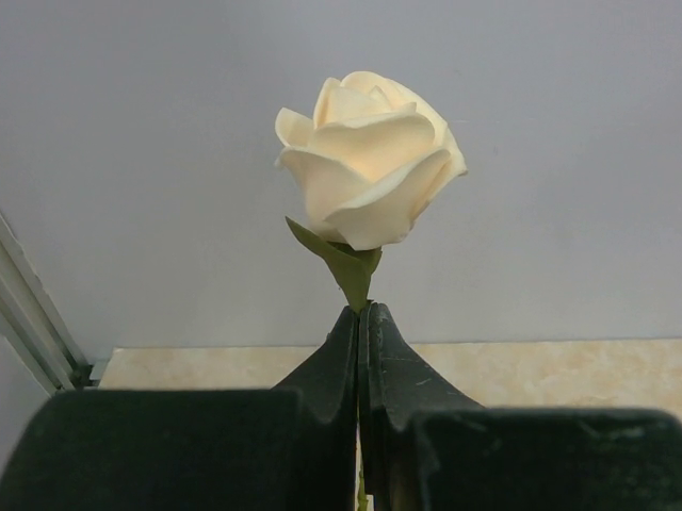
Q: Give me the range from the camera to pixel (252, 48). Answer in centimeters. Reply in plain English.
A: About 28 centimetres.
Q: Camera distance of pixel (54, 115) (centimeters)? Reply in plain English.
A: Somewhere near 31 centimetres.
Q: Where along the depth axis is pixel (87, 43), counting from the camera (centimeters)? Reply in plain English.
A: Estimated at 28 centimetres.
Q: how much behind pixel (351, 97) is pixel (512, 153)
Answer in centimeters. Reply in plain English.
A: 22 centimetres farther.
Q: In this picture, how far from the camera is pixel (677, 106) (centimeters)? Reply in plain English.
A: Looks like 31 centimetres.
